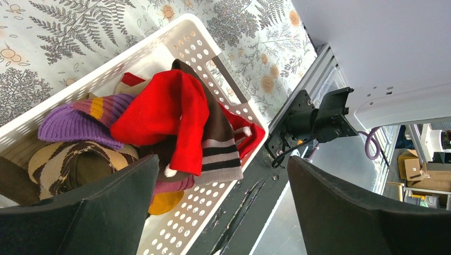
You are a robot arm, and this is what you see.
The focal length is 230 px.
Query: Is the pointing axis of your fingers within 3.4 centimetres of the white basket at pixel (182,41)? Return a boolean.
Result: false
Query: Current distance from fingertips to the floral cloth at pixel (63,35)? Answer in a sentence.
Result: The separation between the fingertips and the floral cloth measures 27 centimetres.
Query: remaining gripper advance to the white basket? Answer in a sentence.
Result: The forward offset of the white basket from the gripper's fingertips along the tool axis is 22 centimetres.
